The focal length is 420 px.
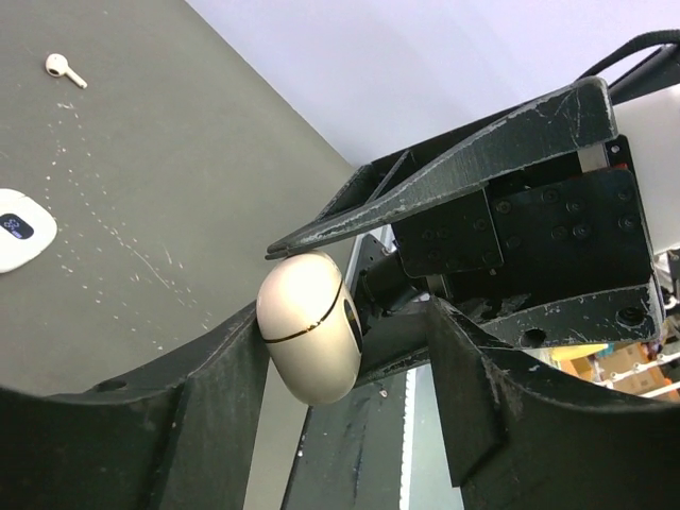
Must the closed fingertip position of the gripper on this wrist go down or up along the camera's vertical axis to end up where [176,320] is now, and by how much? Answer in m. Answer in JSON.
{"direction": "down", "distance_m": 0.030}

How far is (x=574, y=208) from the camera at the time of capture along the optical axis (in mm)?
154

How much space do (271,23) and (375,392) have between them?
55.5 centimetres

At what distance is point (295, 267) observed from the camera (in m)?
0.128

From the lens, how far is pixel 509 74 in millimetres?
627

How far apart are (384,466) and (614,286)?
30.3 cm

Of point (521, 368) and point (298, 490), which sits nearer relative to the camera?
point (521, 368)

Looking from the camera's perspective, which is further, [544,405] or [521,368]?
[521,368]

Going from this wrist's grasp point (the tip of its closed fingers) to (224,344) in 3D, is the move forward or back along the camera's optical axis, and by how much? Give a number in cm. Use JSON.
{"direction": "back", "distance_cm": 4.8}

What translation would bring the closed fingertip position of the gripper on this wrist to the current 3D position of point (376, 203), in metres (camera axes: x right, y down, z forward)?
(0.010, -0.037, -0.005)

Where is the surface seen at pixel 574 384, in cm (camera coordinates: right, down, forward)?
(4.3, 2.4, 7.8)

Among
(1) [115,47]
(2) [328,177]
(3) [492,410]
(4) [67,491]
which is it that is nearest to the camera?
(4) [67,491]

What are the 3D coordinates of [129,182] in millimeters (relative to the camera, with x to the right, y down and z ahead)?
(-183, -62, 349)

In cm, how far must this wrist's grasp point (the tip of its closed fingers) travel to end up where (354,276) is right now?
36.2

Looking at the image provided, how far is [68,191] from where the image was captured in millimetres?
305

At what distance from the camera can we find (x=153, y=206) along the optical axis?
354 millimetres

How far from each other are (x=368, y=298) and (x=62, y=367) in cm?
31.2

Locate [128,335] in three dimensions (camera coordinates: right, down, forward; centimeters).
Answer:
(-14.9, 5.4, 28.2)

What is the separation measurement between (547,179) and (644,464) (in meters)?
0.138

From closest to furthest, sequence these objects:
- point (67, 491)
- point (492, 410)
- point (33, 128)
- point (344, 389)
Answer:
point (67, 491) → point (492, 410) → point (344, 389) → point (33, 128)

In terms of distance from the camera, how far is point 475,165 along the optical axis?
0.471 ft

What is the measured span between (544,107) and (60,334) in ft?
0.937

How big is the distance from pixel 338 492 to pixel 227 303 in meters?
0.180

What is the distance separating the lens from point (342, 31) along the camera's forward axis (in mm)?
622

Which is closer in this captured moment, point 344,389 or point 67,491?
point 67,491

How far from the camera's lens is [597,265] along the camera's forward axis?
0.155 meters

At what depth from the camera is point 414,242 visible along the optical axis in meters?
0.196
